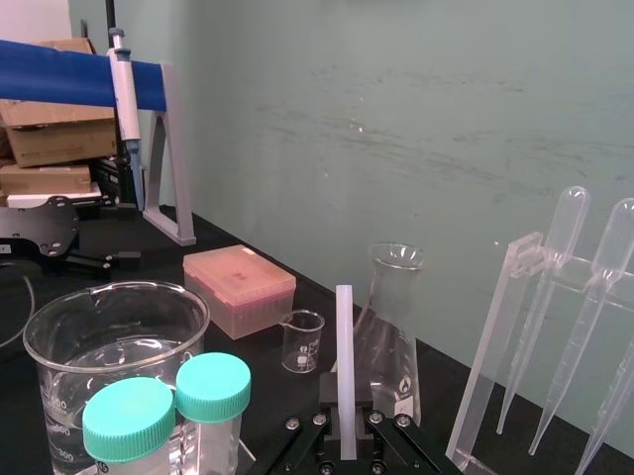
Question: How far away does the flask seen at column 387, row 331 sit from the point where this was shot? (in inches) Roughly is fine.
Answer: 11 in

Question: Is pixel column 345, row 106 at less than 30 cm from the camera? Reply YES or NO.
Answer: NO

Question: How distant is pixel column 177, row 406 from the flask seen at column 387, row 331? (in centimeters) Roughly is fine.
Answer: 16 cm

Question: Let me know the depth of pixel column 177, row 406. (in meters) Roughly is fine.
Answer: 0.17 m

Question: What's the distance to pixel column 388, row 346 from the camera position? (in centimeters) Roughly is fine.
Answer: 29 cm

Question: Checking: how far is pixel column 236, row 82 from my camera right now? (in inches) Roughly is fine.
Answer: 43 in

